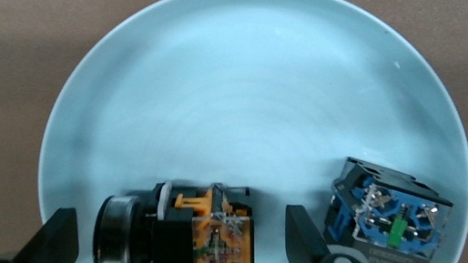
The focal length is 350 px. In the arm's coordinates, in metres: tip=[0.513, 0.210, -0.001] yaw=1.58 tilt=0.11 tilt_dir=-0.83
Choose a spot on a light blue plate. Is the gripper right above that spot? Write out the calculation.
Light blue plate: at (250, 85)
Where the gripper would land: (183, 213)
Gap right in the image ≈ 0.031 m
Gap up in the image ≈ 0.060 m
Image right, in the arm's axes = (cos(yaw), sin(yaw)) = (cos(1.58), sin(1.58)) = (-0.009, 1.000)
Image up, in the arm's axes = (-sin(yaw), cos(yaw)) = (-1.000, -0.009)
Move = gap right · image right + gap up · image up = 0.031 · (-0.009, 1.000) + 0.060 · (-1.000, -0.009) = (-0.060, 0.030) m
New position = tip + move = (0.513, 0.210) + (-0.060, 0.030) = (0.453, 0.240) m
Distance to move = √((-0.060)² + 0.030²) = 0.067 m
Lined up (within 0.02 m)? 0.067 ≥ 0.02, so no
